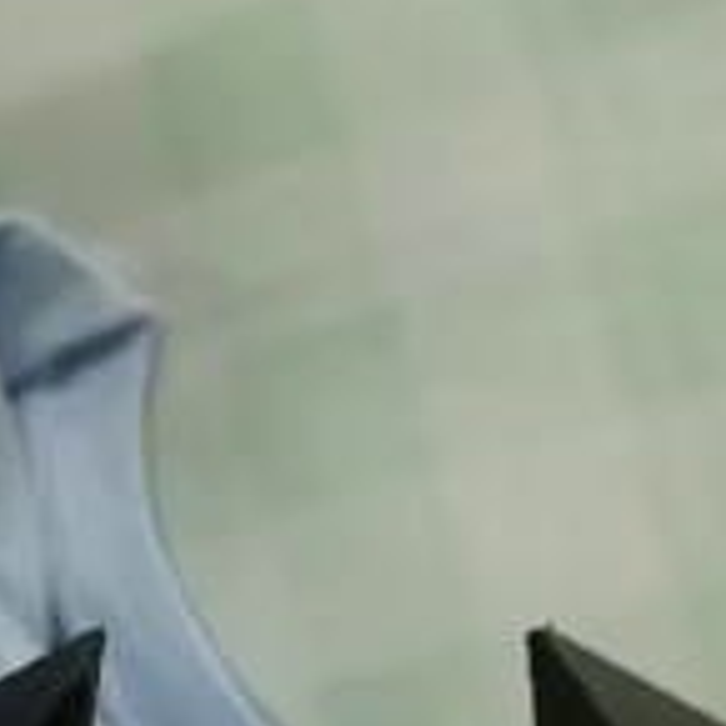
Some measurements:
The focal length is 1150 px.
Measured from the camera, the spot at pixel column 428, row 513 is 9.7in away.
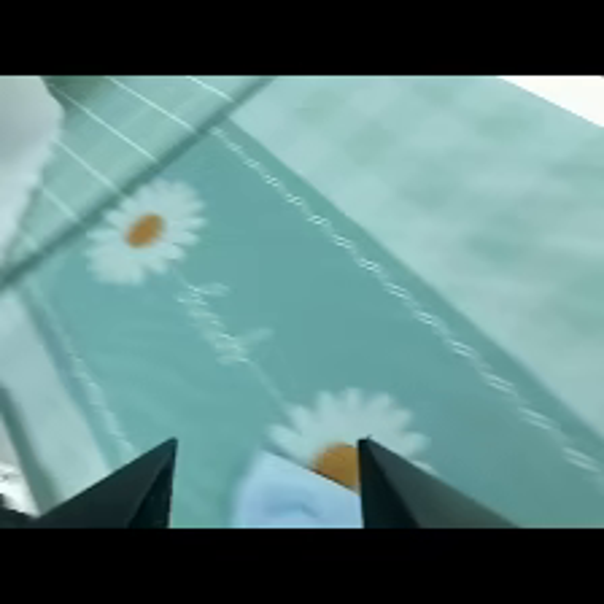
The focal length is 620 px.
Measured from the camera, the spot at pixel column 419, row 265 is 17.8in away.
